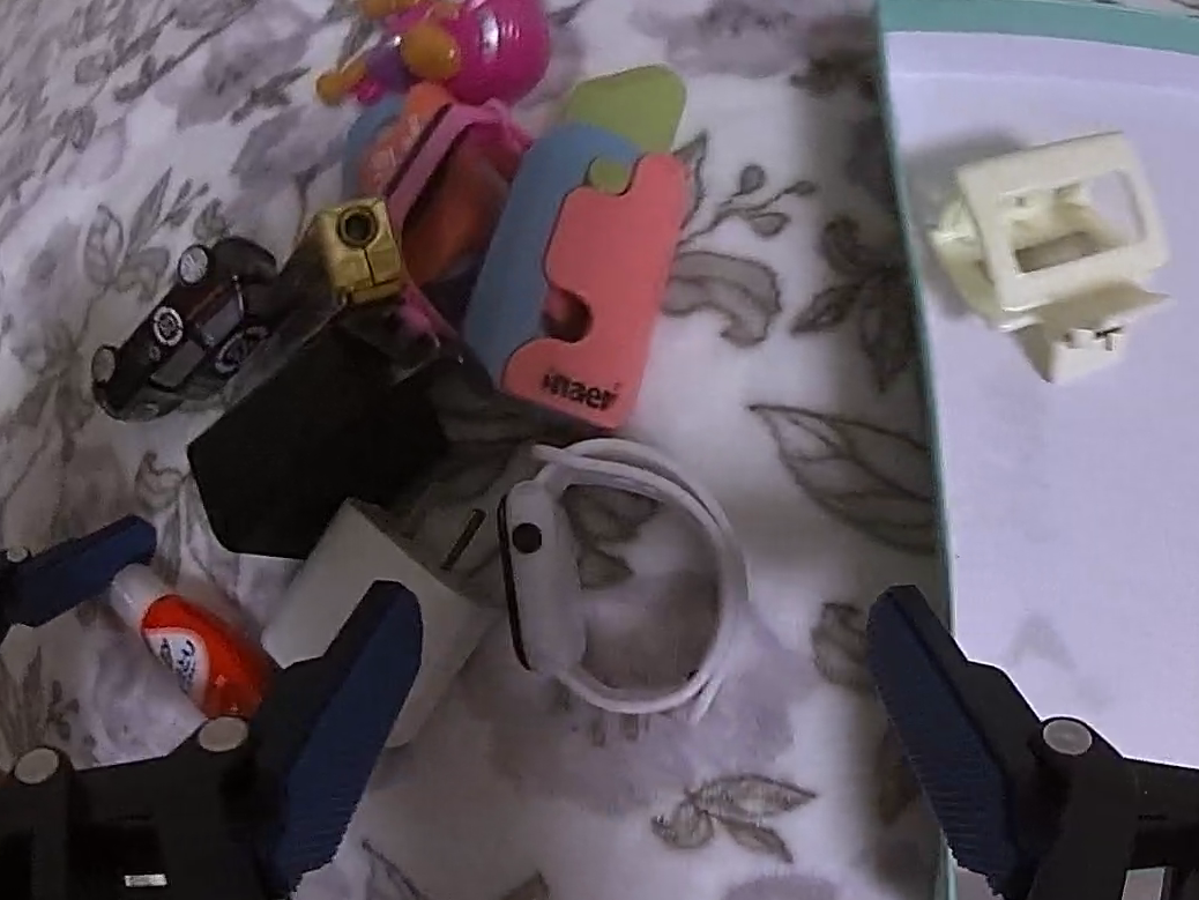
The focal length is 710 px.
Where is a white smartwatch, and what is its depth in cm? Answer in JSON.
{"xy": [538, 551], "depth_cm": 13.2}
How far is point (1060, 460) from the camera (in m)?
0.14
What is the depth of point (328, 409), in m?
0.14
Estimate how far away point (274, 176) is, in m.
0.22
